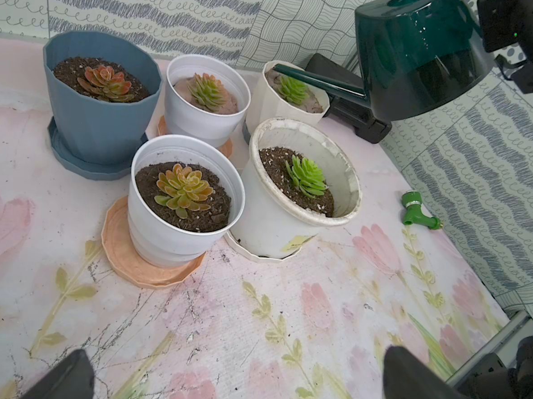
Prompt: Find the distance between the green succulent at pixel 305,173 and the camera. Report lengths in inches.
Response: About 16.4 inches.

Prompt: Does the smooth white pot at pixel 167,246 lie closer than 20 inches to the tips of the claw? True or false?
Response: True.

Prompt: What is the distance that the fingertips are from the orange-tipped succulent at pixel 182,184? Report lengths in inches.
Response: About 9.9 inches.

Prompt: What's the left-right separation from the fingertips to the green succulent at pixel 305,173? Report lengths in inches.
Response: Right 3.6 inches.

